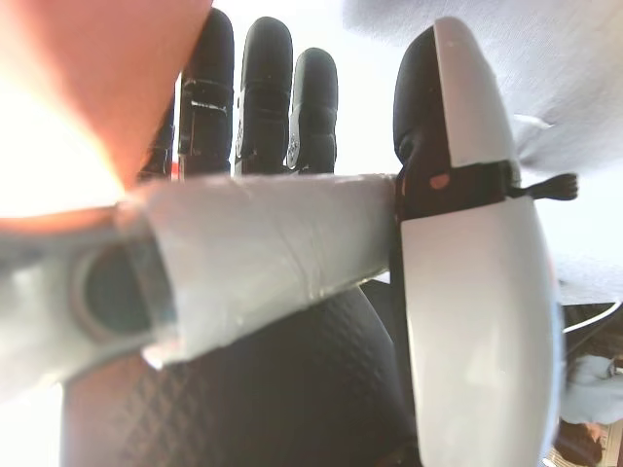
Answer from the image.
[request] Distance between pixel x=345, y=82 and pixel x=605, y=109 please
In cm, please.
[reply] 11.5
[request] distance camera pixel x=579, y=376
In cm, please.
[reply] 131.6
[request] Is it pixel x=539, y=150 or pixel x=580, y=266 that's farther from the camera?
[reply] pixel x=580, y=266
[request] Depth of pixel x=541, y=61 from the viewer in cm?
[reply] 11.4
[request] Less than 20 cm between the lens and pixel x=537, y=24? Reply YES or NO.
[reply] YES
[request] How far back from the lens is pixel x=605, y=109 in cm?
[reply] 12.2
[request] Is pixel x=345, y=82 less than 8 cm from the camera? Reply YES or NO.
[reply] NO
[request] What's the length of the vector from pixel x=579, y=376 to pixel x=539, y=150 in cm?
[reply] 170.0
